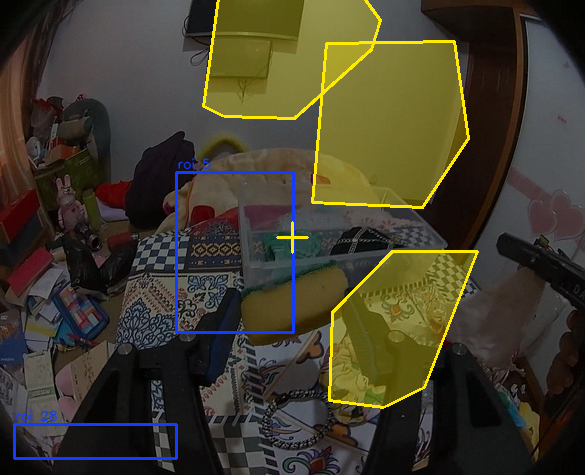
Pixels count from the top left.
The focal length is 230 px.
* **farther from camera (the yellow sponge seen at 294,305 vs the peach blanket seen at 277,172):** the peach blanket
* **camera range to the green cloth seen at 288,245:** 27.6 centimetres
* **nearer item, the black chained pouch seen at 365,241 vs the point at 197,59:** the black chained pouch seen at 365,241
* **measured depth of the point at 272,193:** 32.0 centimetres
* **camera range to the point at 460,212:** 176.5 centimetres
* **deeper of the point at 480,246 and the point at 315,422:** the point at 480,246
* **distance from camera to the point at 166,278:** 24.8 centimetres
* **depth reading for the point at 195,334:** 7.6 centimetres
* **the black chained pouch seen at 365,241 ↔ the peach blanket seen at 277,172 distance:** 59.4 centimetres
